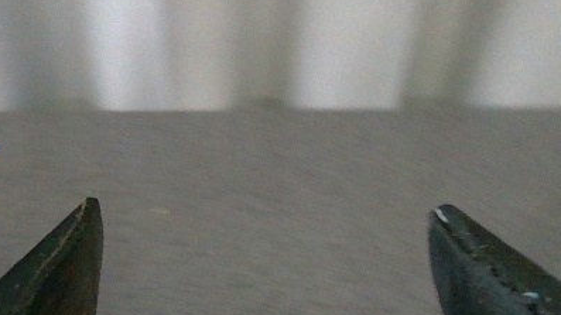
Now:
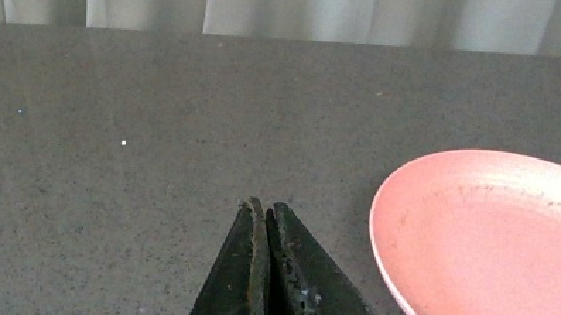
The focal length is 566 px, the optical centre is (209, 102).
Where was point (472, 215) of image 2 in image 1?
out of view
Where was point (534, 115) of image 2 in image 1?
[365, 244]
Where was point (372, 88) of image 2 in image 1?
[147, 210]
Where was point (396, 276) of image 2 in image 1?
out of view
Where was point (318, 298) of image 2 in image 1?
on the gripper
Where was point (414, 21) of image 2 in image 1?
[227, 88]
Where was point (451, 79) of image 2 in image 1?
[265, 181]
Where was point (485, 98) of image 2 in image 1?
[303, 216]
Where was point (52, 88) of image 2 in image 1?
out of view
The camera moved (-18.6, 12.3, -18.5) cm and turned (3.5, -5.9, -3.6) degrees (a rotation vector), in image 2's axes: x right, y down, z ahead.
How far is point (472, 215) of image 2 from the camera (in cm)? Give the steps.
In image 1: out of view, so can't triangulate
Depth ~ 43.8 cm
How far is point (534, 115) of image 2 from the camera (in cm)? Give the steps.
In image 1: (365, 244)
Lens distortion: small
Without the rotation = (365, 244) rotated by (-3.5, 5.9, 3.6) degrees = (422, 299)
Shift in y = 299 - 115 = 184 px
Pixels from centre = 299 - 102 = 197 px
Depth = (focal length * move down - pixels from centre * move ahead) / shift = (566 * 12.3 - 197 * (-18.5)) / 184 = (6961.8 - (-3644.5)) / 184 = 10606.3 / 184 = 57.6 cm
